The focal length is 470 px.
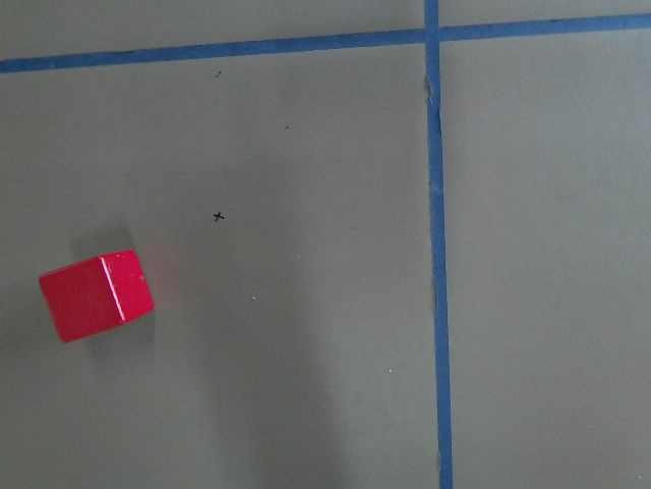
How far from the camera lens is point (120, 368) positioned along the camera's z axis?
1.225 feet

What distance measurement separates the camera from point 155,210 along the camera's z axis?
36.3 cm

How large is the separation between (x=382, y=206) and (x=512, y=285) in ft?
0.373

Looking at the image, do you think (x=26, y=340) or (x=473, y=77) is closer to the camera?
(x=473, y=77)

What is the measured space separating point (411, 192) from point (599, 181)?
137 mm

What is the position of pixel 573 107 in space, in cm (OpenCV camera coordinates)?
(17.9, -9.9, 34.2)

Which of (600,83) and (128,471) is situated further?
(128,471)

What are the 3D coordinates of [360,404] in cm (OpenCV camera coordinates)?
(2.6, 12.6, 36.5)

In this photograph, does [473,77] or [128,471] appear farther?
[128,471]

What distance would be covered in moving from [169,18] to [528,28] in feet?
0.867

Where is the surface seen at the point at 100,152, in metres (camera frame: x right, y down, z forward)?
(-0.175, -0.070, 0.362)

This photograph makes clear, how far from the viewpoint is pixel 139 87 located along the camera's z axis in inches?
14.07

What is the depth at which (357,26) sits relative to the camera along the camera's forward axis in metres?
0.345

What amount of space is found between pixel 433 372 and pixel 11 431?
1.129 ft

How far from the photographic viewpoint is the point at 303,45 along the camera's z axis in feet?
1.142

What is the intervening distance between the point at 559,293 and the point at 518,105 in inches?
5.63

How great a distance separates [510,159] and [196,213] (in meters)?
0.239

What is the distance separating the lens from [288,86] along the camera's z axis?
351 millimetres

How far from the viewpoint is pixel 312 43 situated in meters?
0.348

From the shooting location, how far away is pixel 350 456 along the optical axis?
36.8cm

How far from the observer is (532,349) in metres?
0.355
